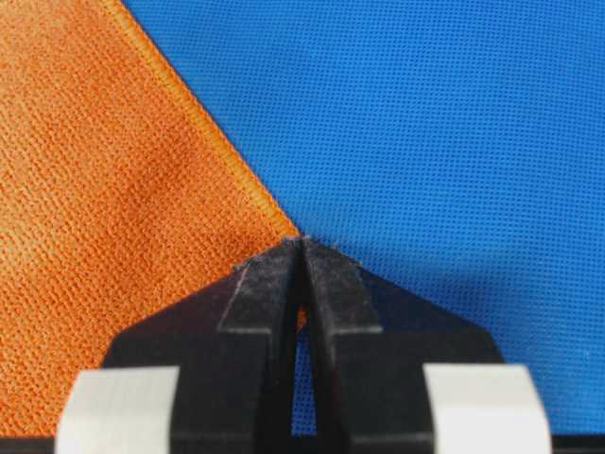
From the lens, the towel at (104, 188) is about 174 millimetres away.
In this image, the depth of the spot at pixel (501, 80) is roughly 176 millimetres.
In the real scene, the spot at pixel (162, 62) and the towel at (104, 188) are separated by 42 millimetres, point to point.
